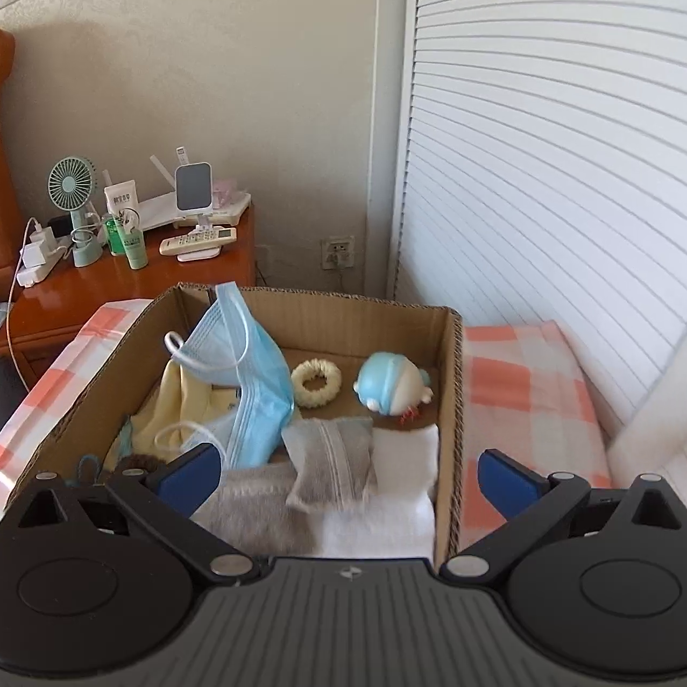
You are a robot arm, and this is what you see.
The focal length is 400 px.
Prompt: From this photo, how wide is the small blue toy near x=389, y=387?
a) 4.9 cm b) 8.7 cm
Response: a)

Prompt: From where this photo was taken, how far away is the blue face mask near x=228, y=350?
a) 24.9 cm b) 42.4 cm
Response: a)

